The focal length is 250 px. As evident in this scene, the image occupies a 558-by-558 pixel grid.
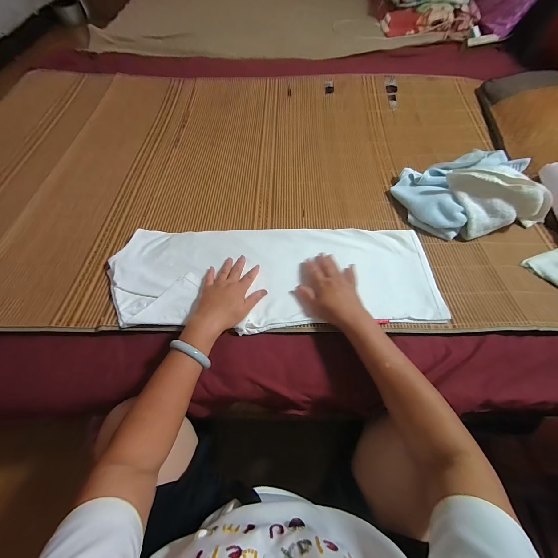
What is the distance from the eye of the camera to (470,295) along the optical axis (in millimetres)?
515

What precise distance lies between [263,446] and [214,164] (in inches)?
34.56

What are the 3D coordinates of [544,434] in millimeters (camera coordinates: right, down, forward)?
(369, 216, 354)

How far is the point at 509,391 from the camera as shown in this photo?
45.9 centimetres

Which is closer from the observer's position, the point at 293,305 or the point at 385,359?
the point at 385,359

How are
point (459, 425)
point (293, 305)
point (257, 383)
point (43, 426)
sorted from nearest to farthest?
point (459, 425) → point (257, 383) → point (293, 305) → point (43, 426)

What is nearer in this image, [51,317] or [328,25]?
[51,317]

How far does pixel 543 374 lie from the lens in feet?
1.526

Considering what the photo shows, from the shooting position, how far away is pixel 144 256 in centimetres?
55.0

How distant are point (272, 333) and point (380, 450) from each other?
0.251 metres

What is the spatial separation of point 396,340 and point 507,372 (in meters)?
0.200

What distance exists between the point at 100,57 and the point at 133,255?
1147 millimetres

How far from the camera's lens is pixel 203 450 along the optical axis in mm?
462

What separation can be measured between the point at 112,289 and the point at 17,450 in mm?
781

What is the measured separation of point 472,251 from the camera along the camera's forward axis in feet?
1.913

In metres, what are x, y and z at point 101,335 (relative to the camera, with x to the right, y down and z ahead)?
(-0.333, 0.105, 0.476)

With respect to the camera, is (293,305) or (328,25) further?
(328,25)

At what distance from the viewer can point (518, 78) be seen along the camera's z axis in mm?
885

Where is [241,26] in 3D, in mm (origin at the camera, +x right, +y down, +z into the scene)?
(-199, -1355, 1361)

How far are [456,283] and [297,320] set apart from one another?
35.2 centimetres

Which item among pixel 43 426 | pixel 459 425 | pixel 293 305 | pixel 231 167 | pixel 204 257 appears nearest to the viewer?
pixel 459 425

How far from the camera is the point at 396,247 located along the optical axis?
0.588m

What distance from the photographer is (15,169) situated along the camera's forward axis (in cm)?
69.0
